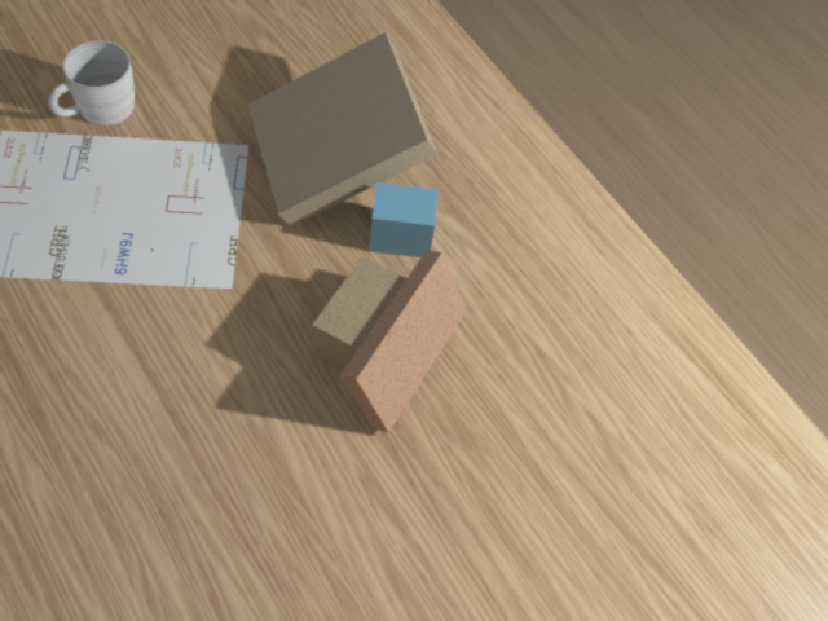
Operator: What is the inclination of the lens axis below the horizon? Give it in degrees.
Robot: about 58°
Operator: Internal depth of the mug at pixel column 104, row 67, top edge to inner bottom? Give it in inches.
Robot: about 2.5 inches
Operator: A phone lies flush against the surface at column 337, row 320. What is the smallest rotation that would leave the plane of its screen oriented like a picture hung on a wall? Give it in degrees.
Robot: about 90°
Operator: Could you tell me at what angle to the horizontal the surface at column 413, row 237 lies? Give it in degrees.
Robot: about 90°
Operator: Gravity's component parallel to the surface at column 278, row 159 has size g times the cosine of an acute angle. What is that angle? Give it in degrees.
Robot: about 63°
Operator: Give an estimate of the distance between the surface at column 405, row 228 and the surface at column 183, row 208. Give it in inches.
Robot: about 10.6 inches
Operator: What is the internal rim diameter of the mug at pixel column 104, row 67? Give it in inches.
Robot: about 2.9 inches
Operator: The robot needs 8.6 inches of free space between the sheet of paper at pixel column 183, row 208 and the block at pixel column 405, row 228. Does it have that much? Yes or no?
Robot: no
